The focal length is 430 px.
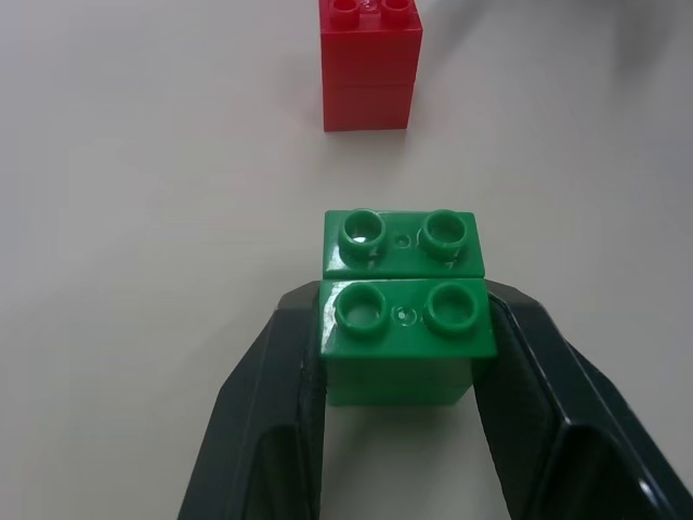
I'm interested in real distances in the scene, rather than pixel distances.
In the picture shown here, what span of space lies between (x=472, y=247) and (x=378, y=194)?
6.5 centimetres

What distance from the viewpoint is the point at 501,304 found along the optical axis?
0.08 m

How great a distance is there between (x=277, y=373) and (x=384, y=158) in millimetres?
108

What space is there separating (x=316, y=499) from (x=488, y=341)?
39 millimetres

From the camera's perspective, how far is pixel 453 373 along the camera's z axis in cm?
8.1

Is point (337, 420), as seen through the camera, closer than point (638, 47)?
Yes

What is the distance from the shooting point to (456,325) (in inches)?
2.84

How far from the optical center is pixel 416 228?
88 millimetres

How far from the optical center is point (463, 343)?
0.242 feet

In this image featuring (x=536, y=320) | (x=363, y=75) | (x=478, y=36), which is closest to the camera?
(x=536, y=320)

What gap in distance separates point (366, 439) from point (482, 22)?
0.641ft

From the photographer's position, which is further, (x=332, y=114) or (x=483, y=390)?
(x=332, y=114)

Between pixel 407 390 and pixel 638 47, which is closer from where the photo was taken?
pixel 407 390

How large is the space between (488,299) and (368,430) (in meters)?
0.04

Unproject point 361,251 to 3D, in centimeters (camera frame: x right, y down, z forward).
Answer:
(0.3, -0.2, 8.2)

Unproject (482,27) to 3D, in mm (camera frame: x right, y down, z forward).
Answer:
(64, -109, 198)

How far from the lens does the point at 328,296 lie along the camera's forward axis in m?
0.08

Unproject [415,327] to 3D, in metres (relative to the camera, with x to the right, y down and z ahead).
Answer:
(0.012, 0.012, 0.075)

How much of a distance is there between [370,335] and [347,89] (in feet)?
0.33

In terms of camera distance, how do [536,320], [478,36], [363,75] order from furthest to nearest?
[478,36] > [363,75] > [536,320]

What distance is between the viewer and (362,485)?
90mm

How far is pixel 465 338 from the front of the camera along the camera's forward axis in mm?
74

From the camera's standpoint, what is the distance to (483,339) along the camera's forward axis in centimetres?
7.4
